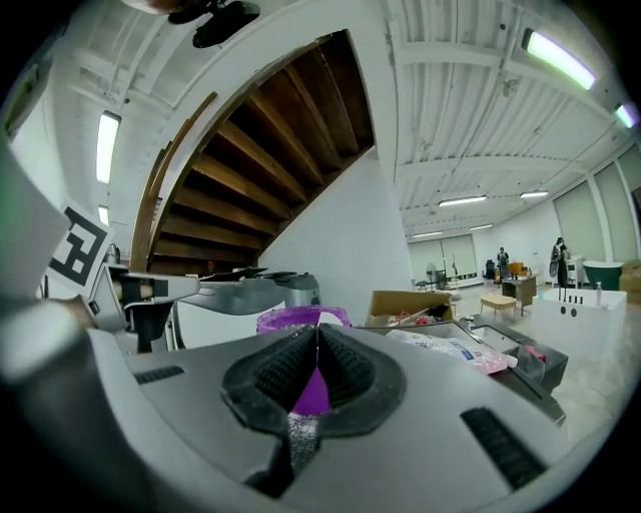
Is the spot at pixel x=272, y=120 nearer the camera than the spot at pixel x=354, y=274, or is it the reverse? the spot at pixel x=272, y=120
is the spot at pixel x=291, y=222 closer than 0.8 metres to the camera no
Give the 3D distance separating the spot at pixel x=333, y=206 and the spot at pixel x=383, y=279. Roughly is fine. 1.0 metres
